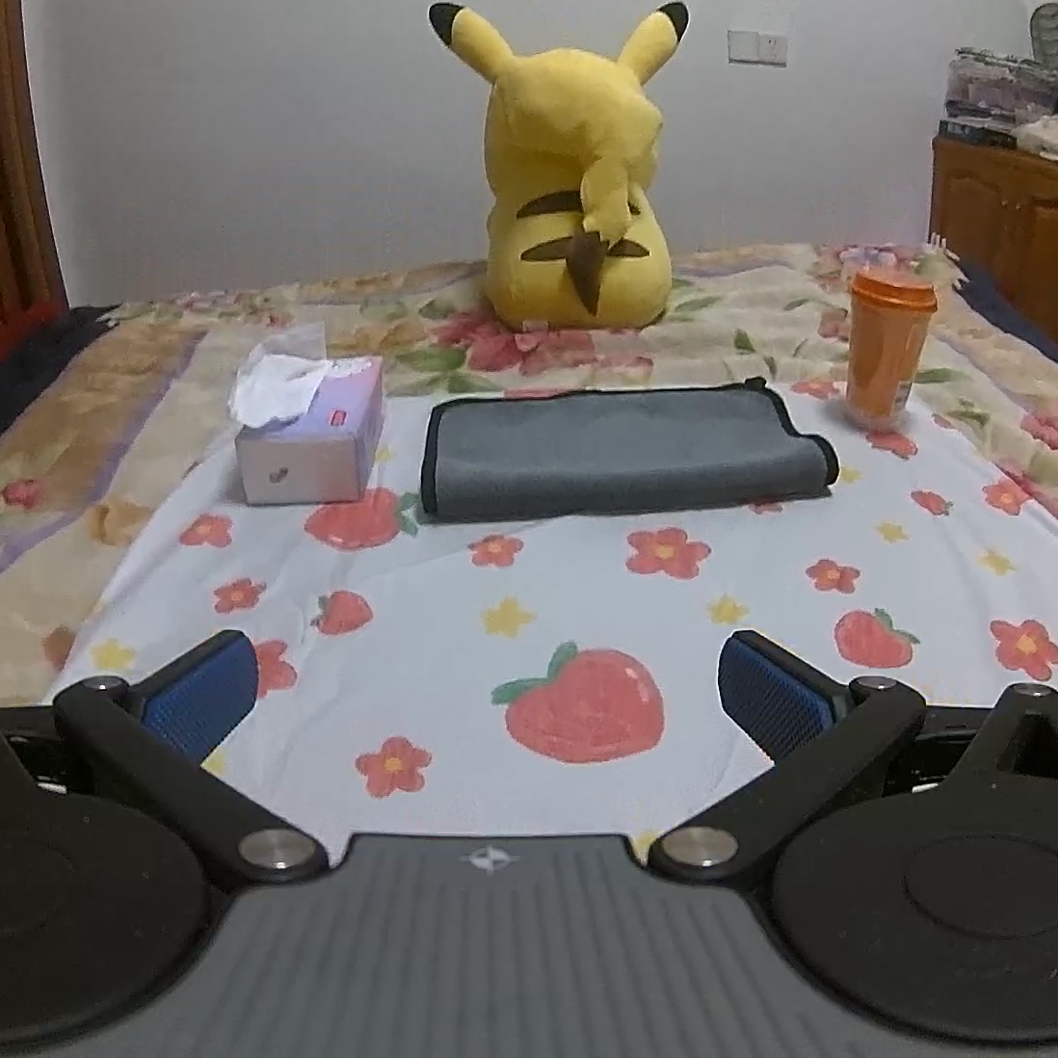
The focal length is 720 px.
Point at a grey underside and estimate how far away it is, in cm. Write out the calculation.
Location: (633, 451)
Opposite edges: (434, 462), (814, 441)
Span in pixels = √((814 - 434)² + (462 - 441)²) = 381 px
Physical span ≈ 28.2 cm
Depth = focal length · physical span / span in pixels = 720 · 28.2 / 381 = 53.3 cm
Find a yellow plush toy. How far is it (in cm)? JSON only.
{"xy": [574, 242], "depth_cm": 78.9}
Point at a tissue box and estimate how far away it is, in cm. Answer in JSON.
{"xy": [312, 460], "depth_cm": 49.7}
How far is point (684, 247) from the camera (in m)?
1.846
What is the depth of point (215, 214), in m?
1.723
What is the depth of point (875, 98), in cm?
161.4
